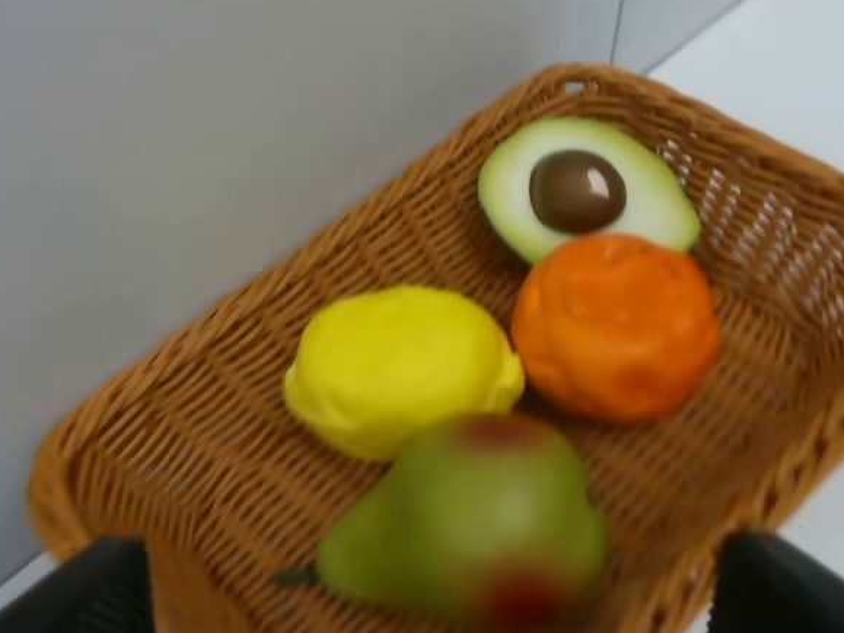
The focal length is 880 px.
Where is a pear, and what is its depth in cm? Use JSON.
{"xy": [481, 530], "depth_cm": 23.9}
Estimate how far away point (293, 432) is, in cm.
33.7
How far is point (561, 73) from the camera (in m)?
0.35
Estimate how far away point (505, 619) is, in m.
0.25
